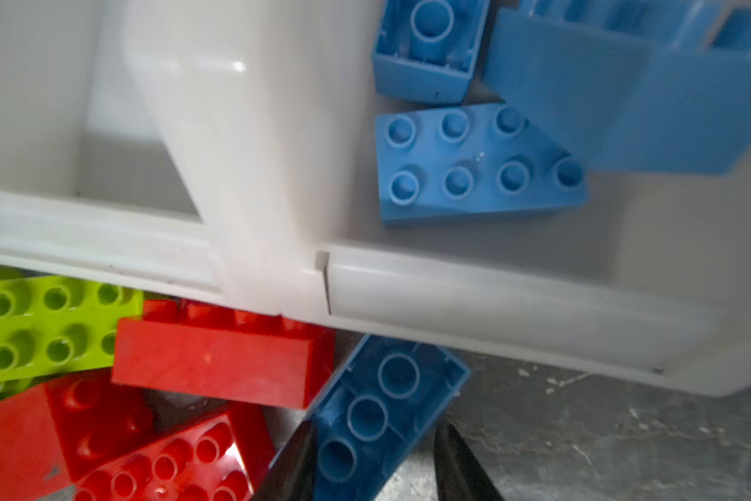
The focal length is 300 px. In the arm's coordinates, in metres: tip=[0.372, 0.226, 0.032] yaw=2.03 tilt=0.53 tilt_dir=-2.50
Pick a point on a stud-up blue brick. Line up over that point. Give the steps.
Stud-up blue brick: pixel (606, 70)
Spot straight below the gripper: (377, 433)
Gap right in the picture ≈ 0.046 m
Gap up in the picture ≈ 0.080 m
Picture right, in the arm's axes = (cos(yaw), sin(yaw)) = (cos(2.03), sin(2.03)) = (-0.443, 0.896)
Picture up, in the arm's axes = (-sin(yaw), cos(yaw)) = (-0.896, -0.443)
Move = gap right × picture right + gap up × picture up = 0.046 × (-0.443, 0.896) + 0.080 × (-0.896, -0.443) = (-0.092, 0.006) m
Target = tip + move = (0.372, 0.226) + (-0.092, 0.006) = (0.280, 0.232) m
Length of the move = √((-0.092)² + 0.006²) = 0.092 m
Lined up before the move (within 0.02 m)? 0.092 ≥ 0.02, so no
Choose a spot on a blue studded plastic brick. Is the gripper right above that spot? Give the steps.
Blue studded plastic brick: pixel (468, 162)
Spot straight below the gripper: (377, 433)
Gap right in the picture ≈ 0.029 m
Gap up in the picture ≈ 0.078 m
Picture right, in the arm's axes = (cos(yaw), sin(yaw)) = (cos(2.03), sin(2.03)) = (-0.443, 0.896)
Picture up, in the arm's axes = (-sin(yaw), cos(yaw)) = (-0.896, -0.443)
Move = gap right × picture right + gap up × picture up = 0.029 × (-0.443, 0.896) + 0.078 × (-0.896, -0.443) = (-0.083, -0.009) m
Target = tip + move = (0.372, 0.226) + (-0.083, -0.009) = (0.289, 0.217) m
Length of the move = √((-0.083)² + (-0.009)²) = 0.083 m
Lined up (within 0.02 m)? 0.083 ≥ 0.02, so no
